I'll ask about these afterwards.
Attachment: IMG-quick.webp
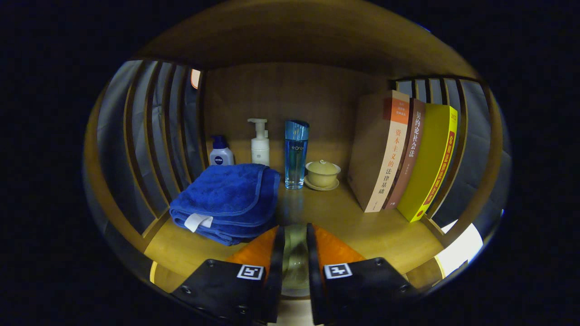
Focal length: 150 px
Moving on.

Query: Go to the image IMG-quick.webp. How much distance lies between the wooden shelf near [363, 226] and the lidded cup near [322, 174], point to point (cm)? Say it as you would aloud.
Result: Sixteen centimetres
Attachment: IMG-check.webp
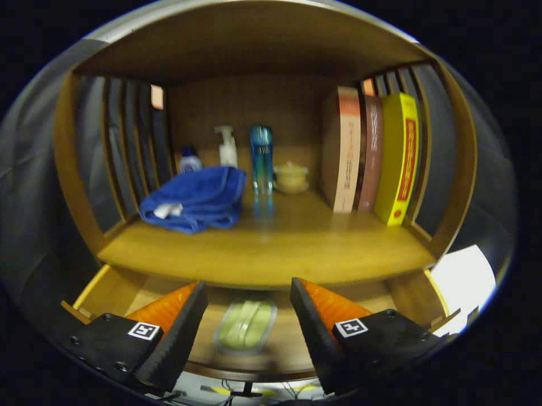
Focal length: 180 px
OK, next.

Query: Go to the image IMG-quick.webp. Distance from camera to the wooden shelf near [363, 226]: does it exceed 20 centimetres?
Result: Yes
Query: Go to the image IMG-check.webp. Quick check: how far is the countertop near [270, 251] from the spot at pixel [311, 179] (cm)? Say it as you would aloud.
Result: Thirty-three centimetres
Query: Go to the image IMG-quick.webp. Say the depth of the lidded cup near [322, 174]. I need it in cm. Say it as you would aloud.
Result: Thirty-three centimetres
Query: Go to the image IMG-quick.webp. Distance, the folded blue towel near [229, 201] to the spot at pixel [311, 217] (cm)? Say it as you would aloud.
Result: Fifteen centimetres
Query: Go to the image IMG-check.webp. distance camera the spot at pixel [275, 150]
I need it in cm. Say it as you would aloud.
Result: Forty-eight centimetres
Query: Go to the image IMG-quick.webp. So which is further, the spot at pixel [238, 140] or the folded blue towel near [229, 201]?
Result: The spot at pixel [238, 140]
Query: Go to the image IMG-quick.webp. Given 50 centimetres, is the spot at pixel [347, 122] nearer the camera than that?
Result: Yes
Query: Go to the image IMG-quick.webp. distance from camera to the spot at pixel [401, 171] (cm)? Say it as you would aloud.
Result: Twenty-four centimetres
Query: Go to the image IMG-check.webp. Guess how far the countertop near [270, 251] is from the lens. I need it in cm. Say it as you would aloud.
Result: Twenty-four centimetres
